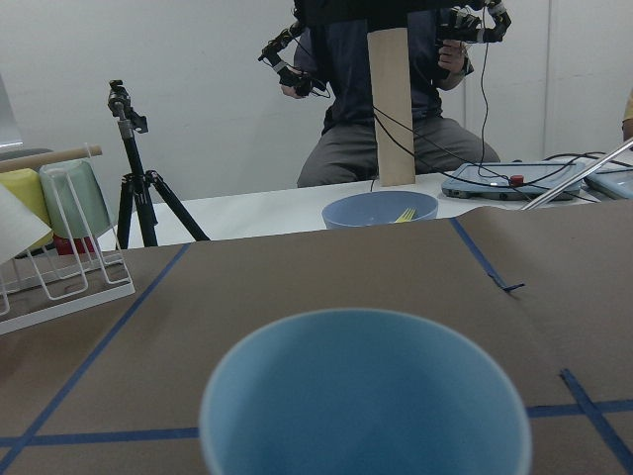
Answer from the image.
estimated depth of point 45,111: 2490 millimeters
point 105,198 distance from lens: 586 millimeters
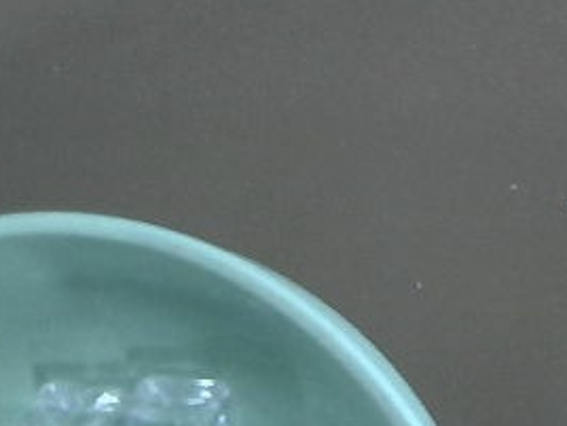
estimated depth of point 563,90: 209 millimeters
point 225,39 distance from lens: 220 millimeters
